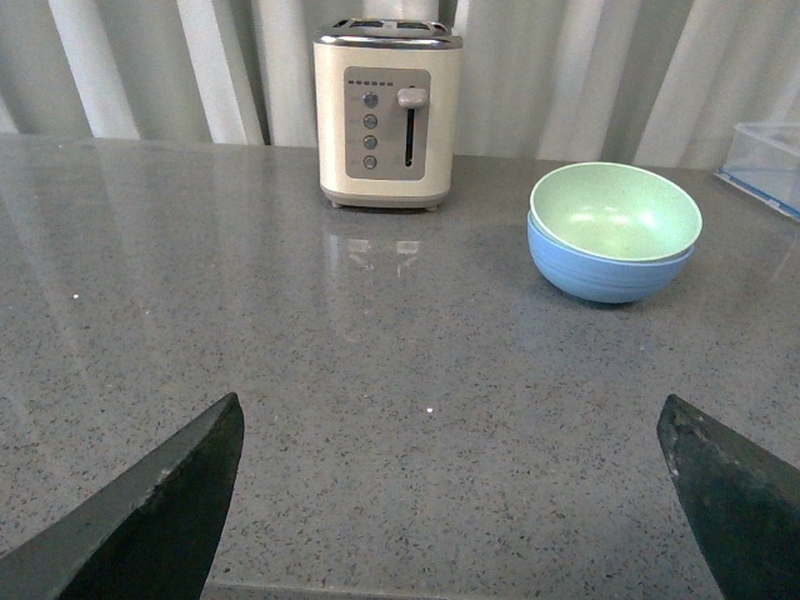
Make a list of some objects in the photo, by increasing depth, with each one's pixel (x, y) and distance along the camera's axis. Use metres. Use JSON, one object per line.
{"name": "blue bowl", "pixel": [588, 276], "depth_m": 0.397}
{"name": "light green bowl", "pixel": [605, 210], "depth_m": 0.470}
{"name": "cream toaster", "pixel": [388, 90], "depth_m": 0.491}
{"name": "clear plastic container", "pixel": [763, 160], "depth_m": 0.668}
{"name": "white curtain", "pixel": [668, 83], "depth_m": 0.710}

